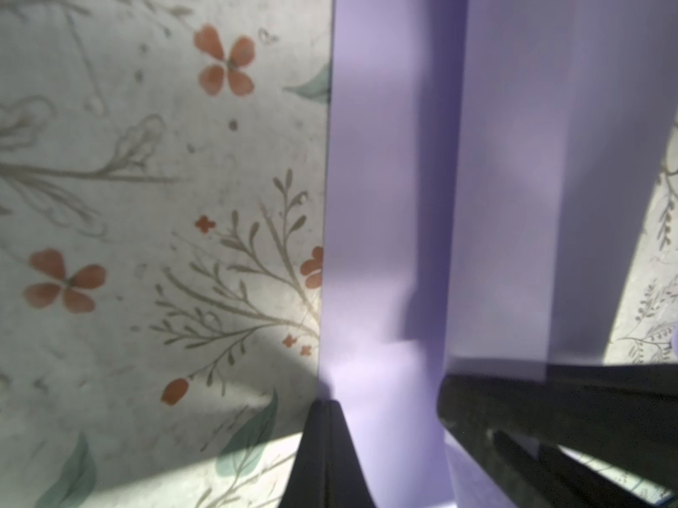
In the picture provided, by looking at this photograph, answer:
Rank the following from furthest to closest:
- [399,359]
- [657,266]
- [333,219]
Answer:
[657,266] → [399,359] → [333,219]

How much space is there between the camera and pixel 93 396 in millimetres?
68

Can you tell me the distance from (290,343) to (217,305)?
0.079ft

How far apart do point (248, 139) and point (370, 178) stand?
0.03 meters

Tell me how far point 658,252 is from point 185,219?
0.22m

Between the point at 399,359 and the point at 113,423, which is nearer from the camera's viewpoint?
the point at 113,423

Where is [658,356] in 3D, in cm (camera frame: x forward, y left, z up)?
(19.9, -20.7, -6.2)

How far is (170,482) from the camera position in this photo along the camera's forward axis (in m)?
0.08

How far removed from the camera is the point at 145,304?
0.217 feet

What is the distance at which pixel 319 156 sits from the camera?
0.07 metres

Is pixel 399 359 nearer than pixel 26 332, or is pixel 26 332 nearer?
pixel 26 332

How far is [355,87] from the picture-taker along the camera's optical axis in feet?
0.23

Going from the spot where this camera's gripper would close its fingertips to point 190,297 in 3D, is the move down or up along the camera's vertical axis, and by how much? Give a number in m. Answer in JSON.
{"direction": "up", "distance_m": 0.040}

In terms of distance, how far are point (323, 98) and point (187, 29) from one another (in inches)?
1.19

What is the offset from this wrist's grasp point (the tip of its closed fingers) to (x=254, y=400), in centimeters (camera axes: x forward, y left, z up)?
(-1.1, 2.0, 0.9)

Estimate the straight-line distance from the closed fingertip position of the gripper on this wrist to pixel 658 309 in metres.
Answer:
0.21

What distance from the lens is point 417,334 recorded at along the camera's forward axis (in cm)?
9.8

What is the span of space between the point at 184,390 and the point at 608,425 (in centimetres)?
9.7

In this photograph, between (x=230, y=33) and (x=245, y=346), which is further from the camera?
(x=245, y=346)

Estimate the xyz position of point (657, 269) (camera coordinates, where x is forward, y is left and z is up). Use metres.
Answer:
(0.161, -0.168, -0.008)

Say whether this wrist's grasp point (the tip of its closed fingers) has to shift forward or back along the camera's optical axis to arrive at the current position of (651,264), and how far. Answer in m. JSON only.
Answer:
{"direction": "forward", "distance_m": 0.061}

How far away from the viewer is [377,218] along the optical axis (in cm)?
8.2

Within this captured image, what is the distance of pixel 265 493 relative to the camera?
0.10m

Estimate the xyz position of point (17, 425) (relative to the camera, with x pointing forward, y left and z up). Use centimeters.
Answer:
(6.4, 7.8, -3.9)

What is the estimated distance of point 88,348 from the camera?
6.5 cm

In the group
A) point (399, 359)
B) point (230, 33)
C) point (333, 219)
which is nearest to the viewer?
point (230, 33)
